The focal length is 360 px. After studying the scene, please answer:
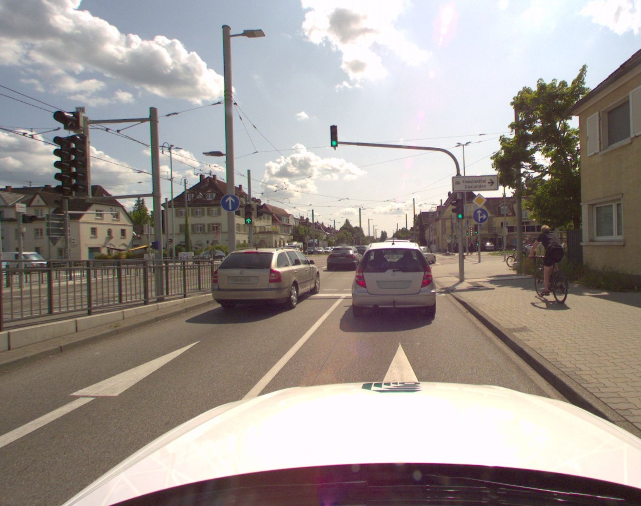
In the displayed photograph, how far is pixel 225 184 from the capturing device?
272 ft

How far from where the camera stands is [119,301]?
9.47 metres

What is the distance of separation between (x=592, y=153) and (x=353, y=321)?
10259mm

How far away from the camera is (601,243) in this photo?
10.2 meters

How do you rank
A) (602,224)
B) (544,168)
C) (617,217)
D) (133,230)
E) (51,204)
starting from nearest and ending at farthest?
(617,217), (602,224), (544,168), (51,204), (133,230)

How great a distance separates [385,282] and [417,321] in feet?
3.17

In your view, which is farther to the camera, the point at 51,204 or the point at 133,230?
the point at 133,230

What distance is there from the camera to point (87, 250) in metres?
65.3

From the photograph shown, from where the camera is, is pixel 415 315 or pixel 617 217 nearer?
pixel 415 315

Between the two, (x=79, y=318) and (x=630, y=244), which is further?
(x=630, y=244)

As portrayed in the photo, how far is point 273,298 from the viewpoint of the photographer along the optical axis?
7.74 m

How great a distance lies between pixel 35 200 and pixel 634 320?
7840 centimetres

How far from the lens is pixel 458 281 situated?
42.9 ft

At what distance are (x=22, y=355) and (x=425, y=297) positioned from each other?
5945 mm

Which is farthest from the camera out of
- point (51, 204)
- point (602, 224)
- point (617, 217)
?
point (51, 204)

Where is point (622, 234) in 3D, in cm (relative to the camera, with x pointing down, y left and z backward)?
(-57, -930, -949)

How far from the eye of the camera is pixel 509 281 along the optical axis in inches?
449

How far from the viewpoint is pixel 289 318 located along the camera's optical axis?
7.56 meters

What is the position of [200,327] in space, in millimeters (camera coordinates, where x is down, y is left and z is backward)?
(1368, 2108, -7199)

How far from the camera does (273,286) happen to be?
25.3 ft

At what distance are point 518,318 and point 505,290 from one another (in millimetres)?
4019

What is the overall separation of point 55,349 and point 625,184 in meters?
13.4

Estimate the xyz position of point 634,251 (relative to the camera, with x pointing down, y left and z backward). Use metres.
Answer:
(-0.02, -9.01, -8.77)
